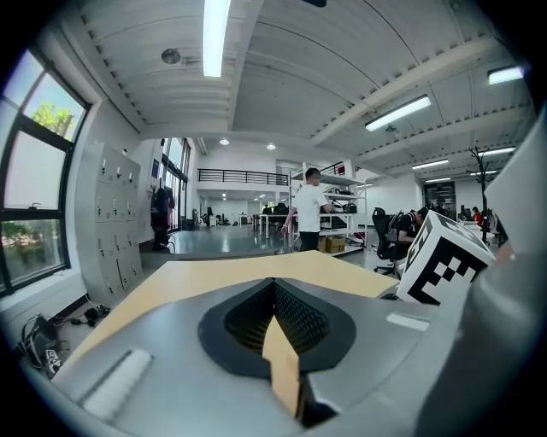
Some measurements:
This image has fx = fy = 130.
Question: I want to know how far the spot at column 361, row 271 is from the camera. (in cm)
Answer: 51.2 centimeters.

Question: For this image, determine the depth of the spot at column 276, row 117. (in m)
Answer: 2.053 meters.

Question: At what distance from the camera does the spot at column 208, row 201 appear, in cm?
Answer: 460.5 centimeters.

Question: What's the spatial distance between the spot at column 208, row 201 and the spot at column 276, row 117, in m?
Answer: 3.824 meters.

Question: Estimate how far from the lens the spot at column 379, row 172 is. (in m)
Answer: 3.910 meters.

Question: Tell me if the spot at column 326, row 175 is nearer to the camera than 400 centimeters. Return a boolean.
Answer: True

